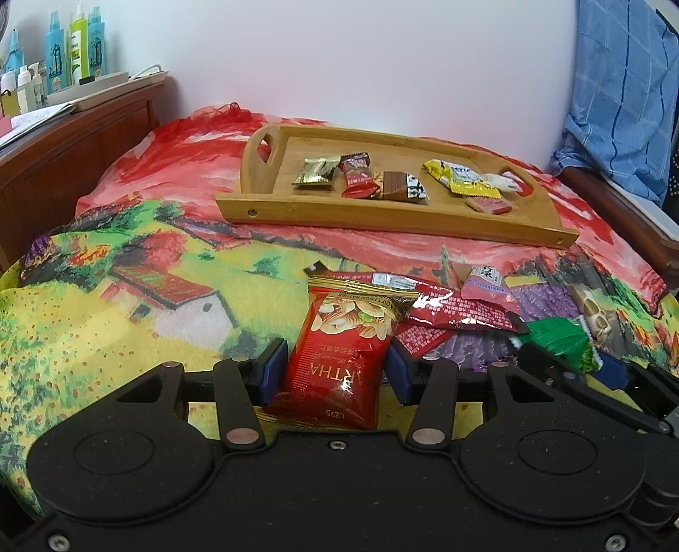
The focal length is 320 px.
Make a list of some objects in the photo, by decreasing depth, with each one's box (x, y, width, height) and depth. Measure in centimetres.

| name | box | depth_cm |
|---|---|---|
| wooden tray | [216, 125, 363, 123] | 35.3 |
| yellow snack packet | [423, 159, 79, 40] | 34.1 |
| small red snack packet | [466, 197, 47, 18] | 31.6 |
| gold snack packet | [293, 156, 47, 30] | 31.4 |
| brown snack packet | [369, 171, 59, 32] | 30.2 |
| small red snack packet | [339, 152, 40, 47] | 28.9 |
| small red snack packet | [461, 265, 58, 50] | 19.7 |
| small red snack packet | [394, 319, 59, 39] | 19.1 |
| small red snack packet | [326, 272, 201, 61] | 18.7 |
| green candy wrapper | [511, 315, 91, 59] | 15.9 |

